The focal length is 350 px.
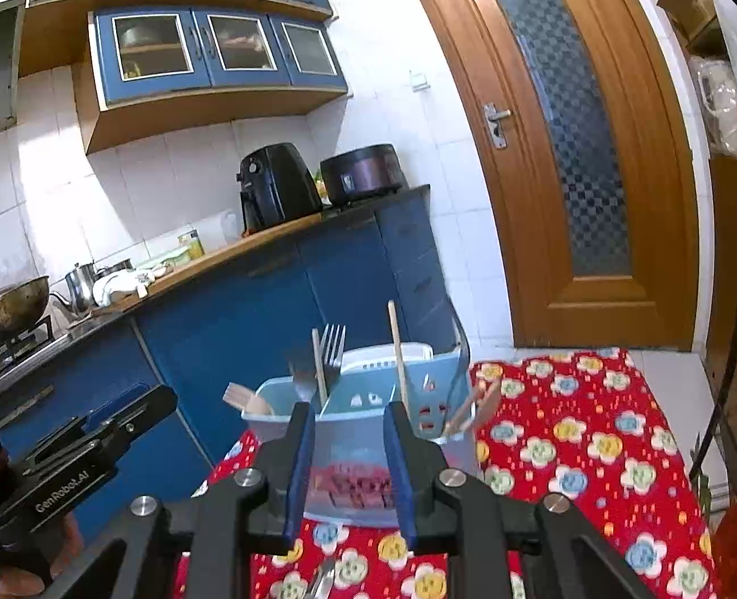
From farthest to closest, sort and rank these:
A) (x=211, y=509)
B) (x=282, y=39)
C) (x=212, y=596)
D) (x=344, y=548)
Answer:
(x=282, y=39)
(x=344, y=548)
(x=211, y=509)
(x=212, y=596)

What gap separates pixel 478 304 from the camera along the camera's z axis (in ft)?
5.176

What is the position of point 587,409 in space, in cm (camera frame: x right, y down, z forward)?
(26.0, 12.3, 33.7)

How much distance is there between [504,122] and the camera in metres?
1.142

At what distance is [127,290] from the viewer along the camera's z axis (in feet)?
1.746

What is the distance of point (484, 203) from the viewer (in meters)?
1.362

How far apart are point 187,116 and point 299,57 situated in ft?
1.768

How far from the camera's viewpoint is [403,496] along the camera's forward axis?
75mm

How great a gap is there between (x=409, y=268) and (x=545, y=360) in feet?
3.058

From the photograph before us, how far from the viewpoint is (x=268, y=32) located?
105.5 centimetres

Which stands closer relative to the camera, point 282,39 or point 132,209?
point 132,209

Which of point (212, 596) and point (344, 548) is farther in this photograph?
point (344, 548)

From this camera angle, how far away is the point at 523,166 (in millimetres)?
1181

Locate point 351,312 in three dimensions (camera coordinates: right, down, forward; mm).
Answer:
(-52, 40, 1079)

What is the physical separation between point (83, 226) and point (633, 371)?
139.2 cm

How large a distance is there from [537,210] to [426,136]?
555 millimetres

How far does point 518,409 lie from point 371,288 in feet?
2.663

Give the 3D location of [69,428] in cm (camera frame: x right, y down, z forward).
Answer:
(-20.0, 8.3, 15.7)

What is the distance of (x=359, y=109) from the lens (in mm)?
1468

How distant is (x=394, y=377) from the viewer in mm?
296

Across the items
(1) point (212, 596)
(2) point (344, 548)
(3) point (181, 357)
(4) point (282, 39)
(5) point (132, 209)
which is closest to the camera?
(1) point (212, 596)

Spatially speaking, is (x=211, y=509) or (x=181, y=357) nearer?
(x=211, y=509)

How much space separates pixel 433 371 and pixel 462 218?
4.203 feet
